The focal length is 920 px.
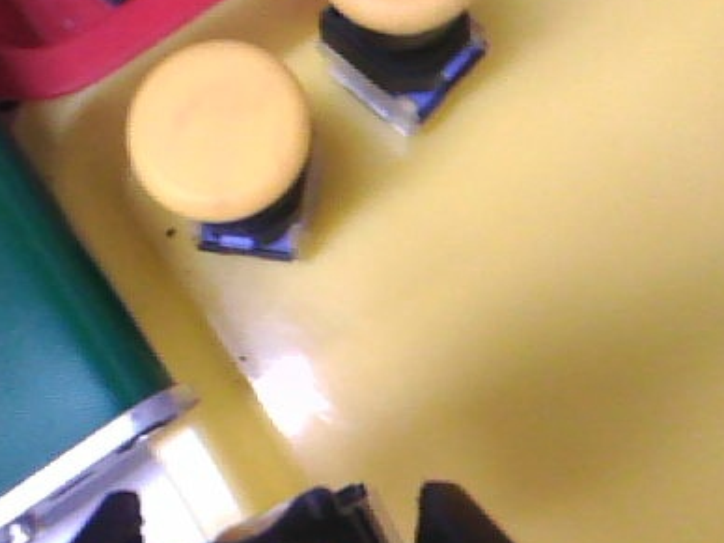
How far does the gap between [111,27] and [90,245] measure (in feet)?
0.210

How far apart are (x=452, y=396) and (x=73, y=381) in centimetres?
10.8

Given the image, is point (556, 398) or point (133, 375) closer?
point (133, 375)

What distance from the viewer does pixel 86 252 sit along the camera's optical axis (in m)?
0.201

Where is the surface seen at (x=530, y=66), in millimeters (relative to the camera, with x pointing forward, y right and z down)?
(268, 47, -58)

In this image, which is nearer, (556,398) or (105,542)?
(105,542)

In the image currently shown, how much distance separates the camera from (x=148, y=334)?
223mm

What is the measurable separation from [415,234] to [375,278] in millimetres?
17

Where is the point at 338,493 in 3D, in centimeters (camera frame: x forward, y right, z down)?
(11.5, -0.3, 2.8)

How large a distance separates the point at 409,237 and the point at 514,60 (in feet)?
0.192

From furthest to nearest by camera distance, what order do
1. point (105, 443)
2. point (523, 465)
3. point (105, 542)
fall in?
point (523, 465) > point (105, 443) > point (105, 542)

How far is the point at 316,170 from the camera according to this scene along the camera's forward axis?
25.5 cm

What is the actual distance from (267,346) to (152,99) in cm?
8.9

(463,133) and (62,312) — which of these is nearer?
(62,312)

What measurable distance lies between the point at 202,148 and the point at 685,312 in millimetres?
142

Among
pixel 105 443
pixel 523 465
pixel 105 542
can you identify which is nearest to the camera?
pixel 105 542

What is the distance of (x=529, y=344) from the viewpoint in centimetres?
25.5

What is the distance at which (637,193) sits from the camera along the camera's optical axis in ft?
0.857

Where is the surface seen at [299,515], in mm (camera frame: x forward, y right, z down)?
(110, -8, 29)

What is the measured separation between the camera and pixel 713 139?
26.3 cm

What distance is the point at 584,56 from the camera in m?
0.268

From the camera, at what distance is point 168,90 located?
0.622 ft

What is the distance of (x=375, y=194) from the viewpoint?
0.262m
